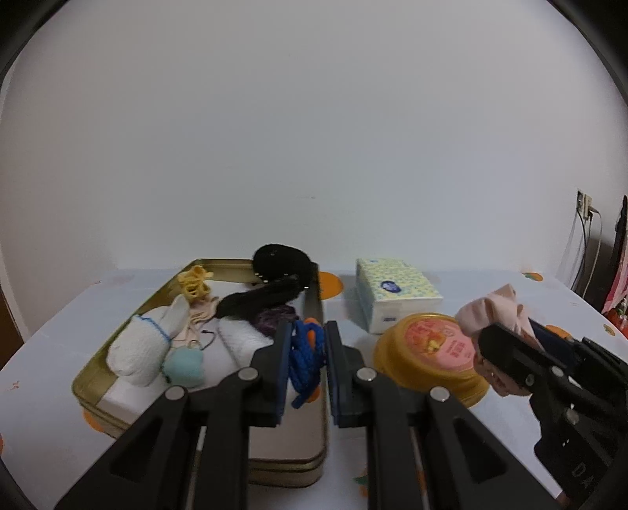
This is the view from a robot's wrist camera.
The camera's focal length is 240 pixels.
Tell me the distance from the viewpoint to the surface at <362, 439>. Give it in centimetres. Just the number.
14.5
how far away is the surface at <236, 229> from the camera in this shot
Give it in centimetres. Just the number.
41.9
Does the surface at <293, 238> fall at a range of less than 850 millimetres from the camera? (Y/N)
Y
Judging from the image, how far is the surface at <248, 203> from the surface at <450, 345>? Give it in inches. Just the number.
14.5
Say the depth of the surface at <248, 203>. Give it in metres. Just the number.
0.401
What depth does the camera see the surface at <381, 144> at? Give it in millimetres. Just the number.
363
